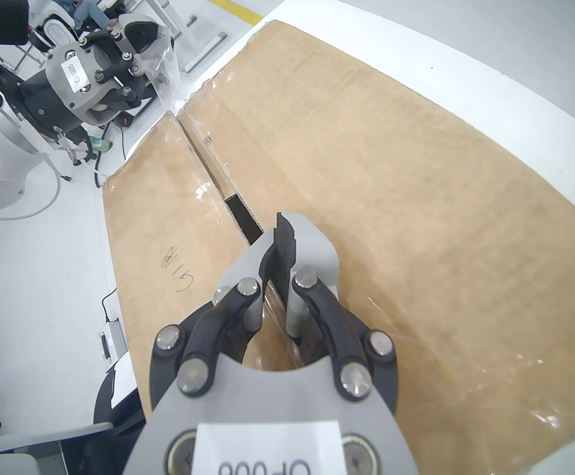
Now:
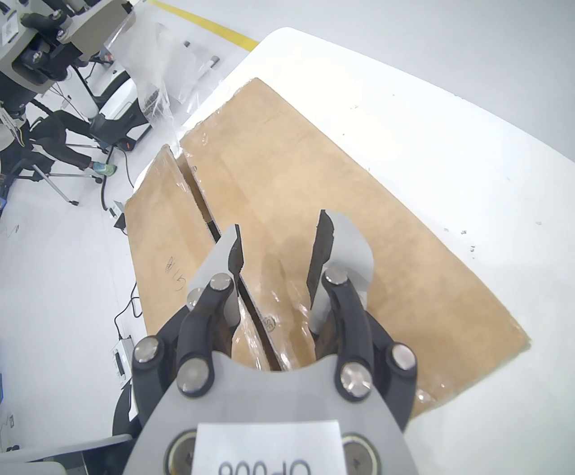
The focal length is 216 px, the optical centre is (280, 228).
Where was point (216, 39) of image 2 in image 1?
[225, 15]
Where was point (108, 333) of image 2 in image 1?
[94, 315]
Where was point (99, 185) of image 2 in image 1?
[94, 161]
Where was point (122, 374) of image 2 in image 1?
[107, 357]
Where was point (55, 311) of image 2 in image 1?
[43, 288]
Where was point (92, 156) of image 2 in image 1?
[88, 130]
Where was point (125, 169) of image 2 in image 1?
[120, 146]
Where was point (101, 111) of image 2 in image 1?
hidden
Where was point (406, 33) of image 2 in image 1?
[427, 23]
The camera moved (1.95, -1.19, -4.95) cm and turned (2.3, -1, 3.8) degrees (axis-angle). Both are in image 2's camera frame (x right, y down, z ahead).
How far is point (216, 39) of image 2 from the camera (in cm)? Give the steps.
In image 1: (225, 15)
Lens distortion: too large to triangulate
Depth by eye ≈ 190.2 cm
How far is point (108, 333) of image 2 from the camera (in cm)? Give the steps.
In image 1: (94, 315)
Lens distortion: too large to triangulate
Depth by eye ≈ 136.6 cm
